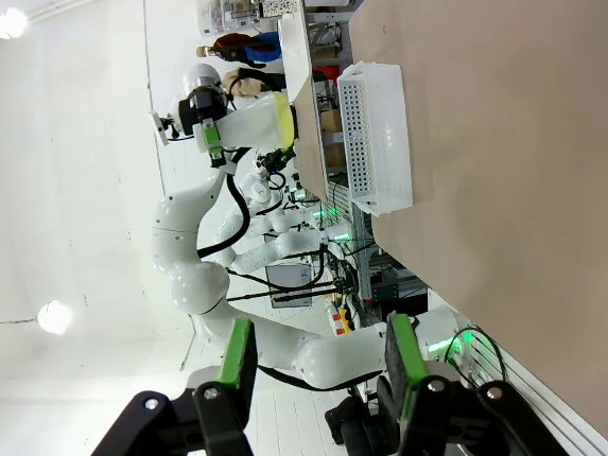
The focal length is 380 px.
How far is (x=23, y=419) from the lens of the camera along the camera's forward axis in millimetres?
3045

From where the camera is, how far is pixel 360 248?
75.03 inches

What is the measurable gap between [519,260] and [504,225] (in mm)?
47

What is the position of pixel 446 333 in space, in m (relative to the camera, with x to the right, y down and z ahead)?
(0.330, 0.245, 0.831)

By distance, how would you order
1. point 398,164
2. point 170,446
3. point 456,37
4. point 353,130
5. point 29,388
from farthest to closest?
point 29,388
point 353,130
point 398,164
point 456,37
point 170,446

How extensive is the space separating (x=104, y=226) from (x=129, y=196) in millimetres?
487

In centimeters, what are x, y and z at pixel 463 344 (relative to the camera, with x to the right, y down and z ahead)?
(36.7, 26.7, 80.9)

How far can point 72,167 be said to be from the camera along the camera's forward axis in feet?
12.865

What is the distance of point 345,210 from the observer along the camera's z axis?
2064mm

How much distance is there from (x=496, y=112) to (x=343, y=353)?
1.926 ft

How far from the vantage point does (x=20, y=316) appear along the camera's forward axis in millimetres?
4044

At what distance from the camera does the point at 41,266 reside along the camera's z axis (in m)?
4.047

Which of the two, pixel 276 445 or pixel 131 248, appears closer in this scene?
pixel 276 445

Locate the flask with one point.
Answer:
(256, 121)

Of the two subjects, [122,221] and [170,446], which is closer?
[170,446]

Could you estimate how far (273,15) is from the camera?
1592 mm

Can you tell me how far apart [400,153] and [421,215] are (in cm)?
12.1

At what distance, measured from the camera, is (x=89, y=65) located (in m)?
3.705
